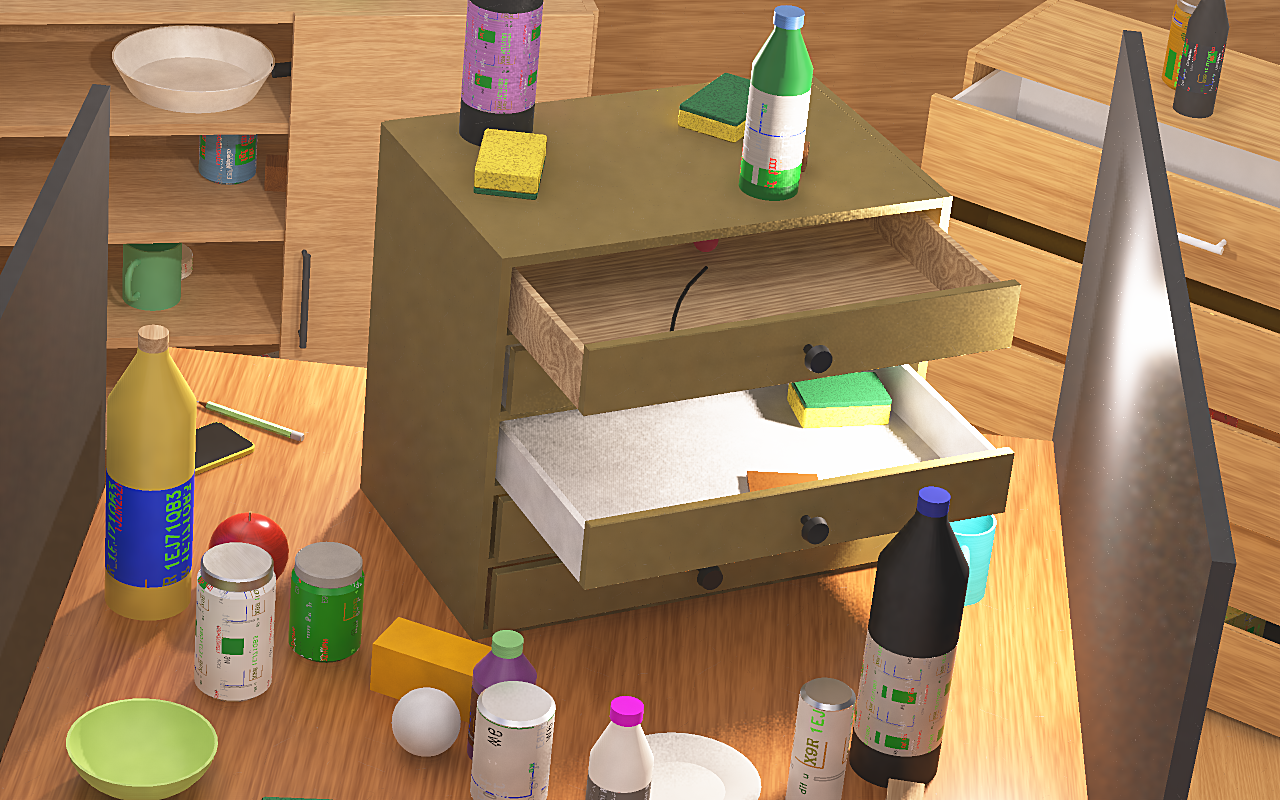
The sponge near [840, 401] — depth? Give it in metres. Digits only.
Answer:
3.54
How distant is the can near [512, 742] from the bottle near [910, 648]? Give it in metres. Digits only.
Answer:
0.39
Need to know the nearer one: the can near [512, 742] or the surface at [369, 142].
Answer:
can near [512, 742]
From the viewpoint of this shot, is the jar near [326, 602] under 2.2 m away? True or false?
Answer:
false
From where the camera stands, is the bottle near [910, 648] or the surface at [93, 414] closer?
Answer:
bottle near [910, 648]
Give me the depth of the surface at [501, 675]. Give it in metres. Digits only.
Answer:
3.25
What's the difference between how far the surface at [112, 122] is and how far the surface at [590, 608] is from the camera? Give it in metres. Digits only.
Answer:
1.41
